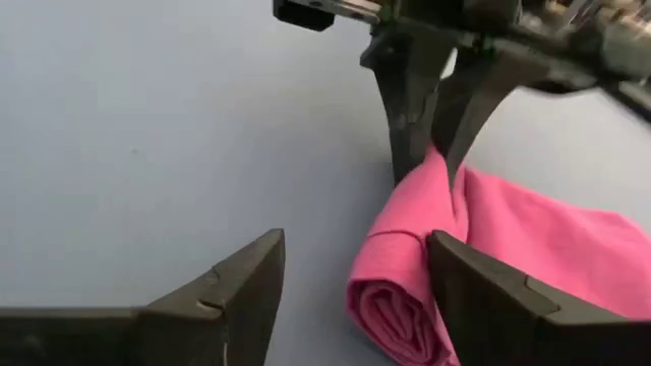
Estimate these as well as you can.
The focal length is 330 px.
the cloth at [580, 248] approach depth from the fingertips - 2.8 inches
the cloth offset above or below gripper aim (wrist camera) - Down 1.9 inches
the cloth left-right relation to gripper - Right
